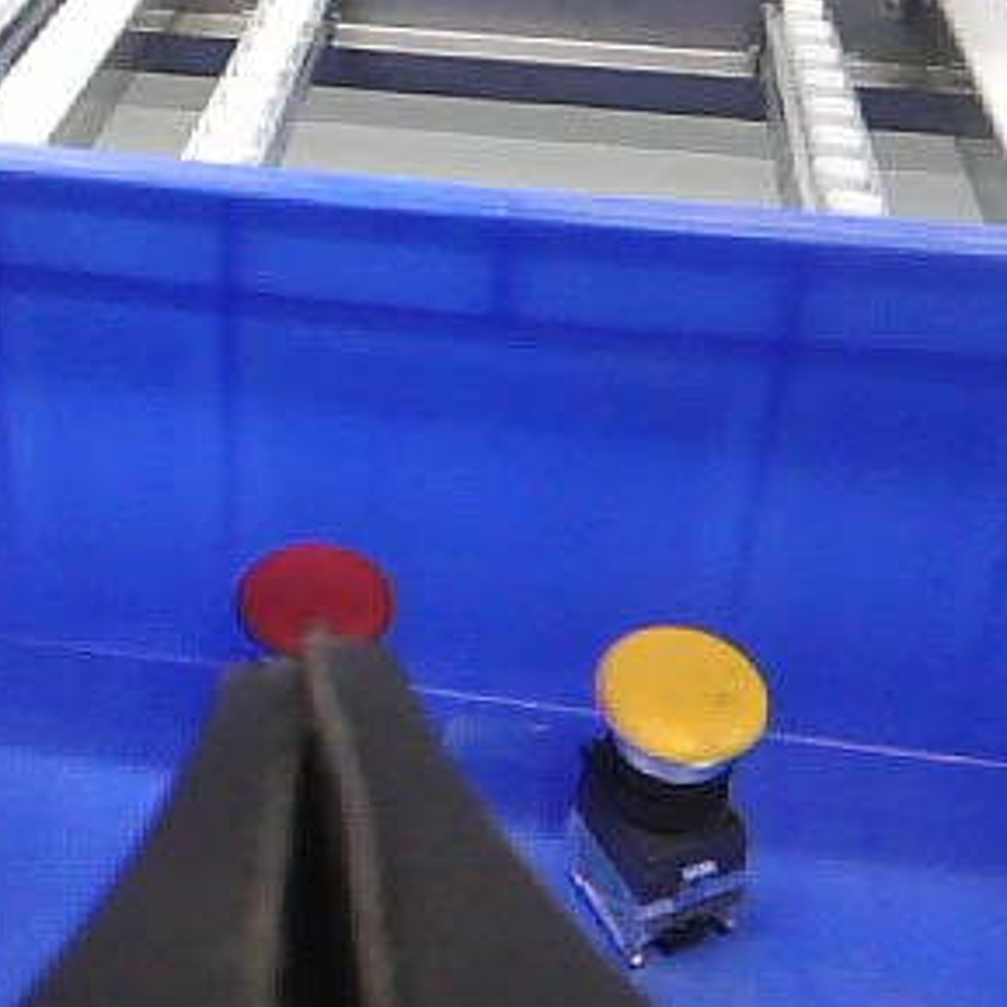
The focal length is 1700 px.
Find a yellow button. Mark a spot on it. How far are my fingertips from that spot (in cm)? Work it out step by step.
Where the fingertips would meet: at (309, 782), depth ≈ 11.7 cm
Yellow button: at (677, 688), depth ≈ 38.1 cm
Forward = object depth − fingertip depth = 38.1 − 11.7 = 26.4 cm
Right of the fingertips ≈ 8.4 cm
Down from the fingertips ≈ 5.0 cm
Straight-line distance = √(forward² + right² + down²) = √(26.4² + 8.4² + 5.0²) = 28.2 cm
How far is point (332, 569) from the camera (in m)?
0.42
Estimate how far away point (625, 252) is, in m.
0.40
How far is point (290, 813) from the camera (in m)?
0.09
